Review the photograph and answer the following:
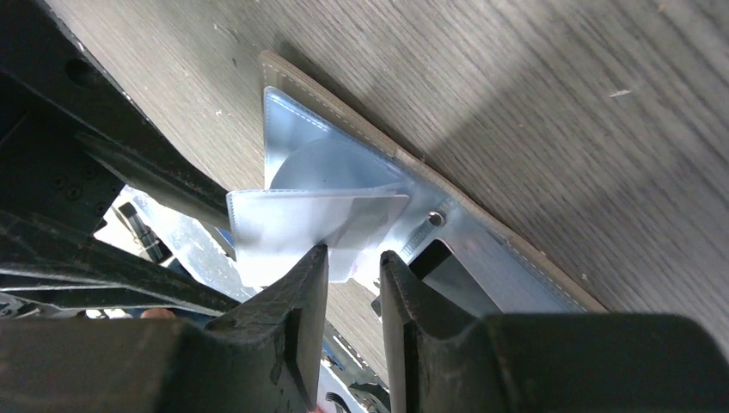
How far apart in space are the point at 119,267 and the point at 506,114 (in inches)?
4.56

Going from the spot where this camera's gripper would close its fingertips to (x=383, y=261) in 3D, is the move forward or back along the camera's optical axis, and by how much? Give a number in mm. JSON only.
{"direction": "back", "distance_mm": 22}

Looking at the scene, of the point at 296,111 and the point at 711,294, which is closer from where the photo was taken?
the point at 711,294

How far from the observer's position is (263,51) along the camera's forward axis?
0.131 m

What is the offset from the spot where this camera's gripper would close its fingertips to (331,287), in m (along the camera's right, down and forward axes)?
(-0.016, 0.033, 0.101)

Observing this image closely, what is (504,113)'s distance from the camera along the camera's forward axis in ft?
0.290

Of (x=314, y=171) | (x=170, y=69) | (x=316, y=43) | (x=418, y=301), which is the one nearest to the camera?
(x=418, y=301)

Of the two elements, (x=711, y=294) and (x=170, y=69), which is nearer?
(x=711, y=294)

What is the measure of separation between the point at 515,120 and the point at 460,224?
36 mm

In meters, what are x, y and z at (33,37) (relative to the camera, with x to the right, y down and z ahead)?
(-0.089, -0.047, 0.100)

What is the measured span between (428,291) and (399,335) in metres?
0.022

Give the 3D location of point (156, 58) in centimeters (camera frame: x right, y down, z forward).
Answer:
(-11.9, -8.9, 21.5)

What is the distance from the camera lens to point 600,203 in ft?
0.281

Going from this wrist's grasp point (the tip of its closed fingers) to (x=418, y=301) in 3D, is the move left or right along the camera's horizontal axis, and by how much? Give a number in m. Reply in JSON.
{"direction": "right", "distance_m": 0.017}

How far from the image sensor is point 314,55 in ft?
0.396

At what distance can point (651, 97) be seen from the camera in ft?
0.219

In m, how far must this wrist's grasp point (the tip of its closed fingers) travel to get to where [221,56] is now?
0.104

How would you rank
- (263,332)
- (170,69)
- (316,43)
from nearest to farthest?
(263,332)
(316,43)
(170,69)

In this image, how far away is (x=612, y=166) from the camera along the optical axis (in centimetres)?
7.9

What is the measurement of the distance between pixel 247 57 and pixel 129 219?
2.392ft

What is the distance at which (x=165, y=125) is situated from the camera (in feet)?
0.922

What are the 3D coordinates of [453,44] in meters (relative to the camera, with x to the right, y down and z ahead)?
(0.022, -0.039, 0.086)

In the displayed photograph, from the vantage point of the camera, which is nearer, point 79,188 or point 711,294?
point 711,294

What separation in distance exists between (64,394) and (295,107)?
0.108 metres

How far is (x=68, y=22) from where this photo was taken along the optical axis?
0.289 metres

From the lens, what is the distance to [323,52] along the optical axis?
0.117 meters
